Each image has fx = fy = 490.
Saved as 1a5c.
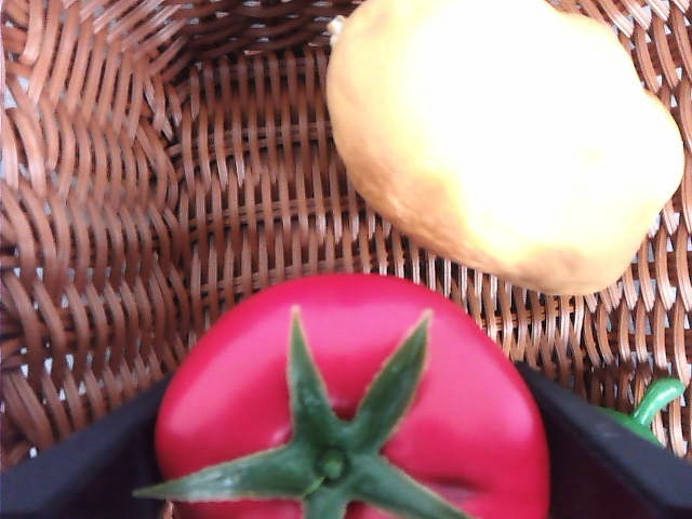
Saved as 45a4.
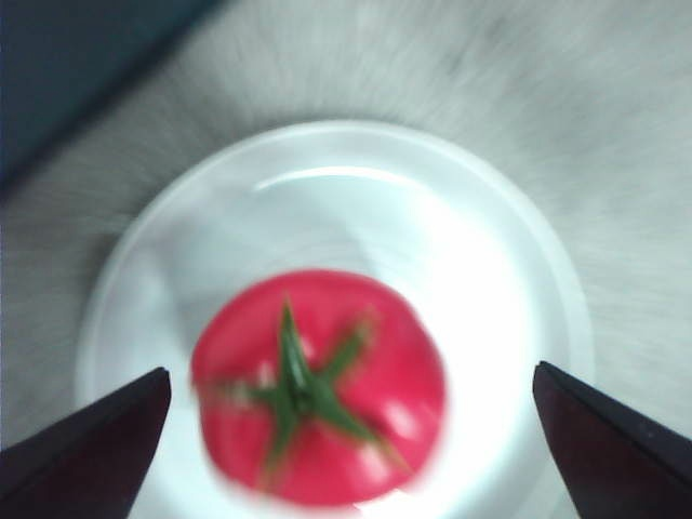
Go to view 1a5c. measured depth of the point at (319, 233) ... 16.0 cm
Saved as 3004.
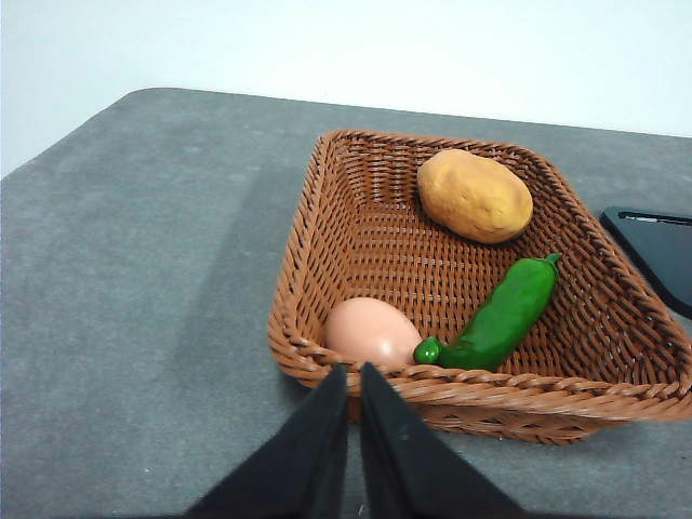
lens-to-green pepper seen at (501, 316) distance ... 27.6 cm
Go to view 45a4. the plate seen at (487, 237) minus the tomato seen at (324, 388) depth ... 6.2 cm
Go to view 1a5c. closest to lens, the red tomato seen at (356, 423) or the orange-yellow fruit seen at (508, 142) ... the red tomato
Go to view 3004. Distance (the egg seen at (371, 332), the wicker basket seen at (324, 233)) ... 9.5 cm
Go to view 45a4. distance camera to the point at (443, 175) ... 19.0 cm
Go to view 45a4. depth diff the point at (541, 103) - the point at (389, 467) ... 6.7 cm
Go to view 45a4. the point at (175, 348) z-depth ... 18.6 cm
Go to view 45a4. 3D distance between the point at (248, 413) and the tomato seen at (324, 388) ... 2.4 cm
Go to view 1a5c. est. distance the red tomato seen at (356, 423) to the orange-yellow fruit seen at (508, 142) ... 6.6 cm
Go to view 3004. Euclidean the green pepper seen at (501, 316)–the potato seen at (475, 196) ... 11.4 cm
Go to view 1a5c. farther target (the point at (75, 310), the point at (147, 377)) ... the point at (147, 377)
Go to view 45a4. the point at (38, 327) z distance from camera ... 18.3 cm
